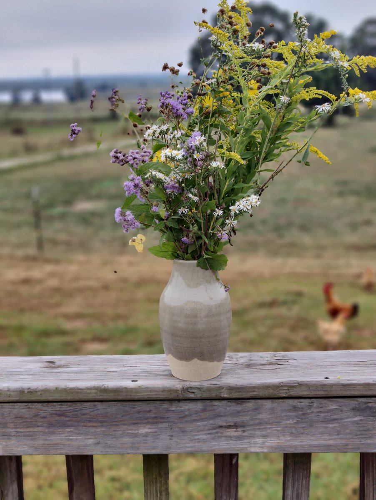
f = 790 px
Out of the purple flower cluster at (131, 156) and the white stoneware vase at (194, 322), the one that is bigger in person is the white stoneware vase.
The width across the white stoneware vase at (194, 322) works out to 0.12 m.
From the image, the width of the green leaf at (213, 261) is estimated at 0.03 m.
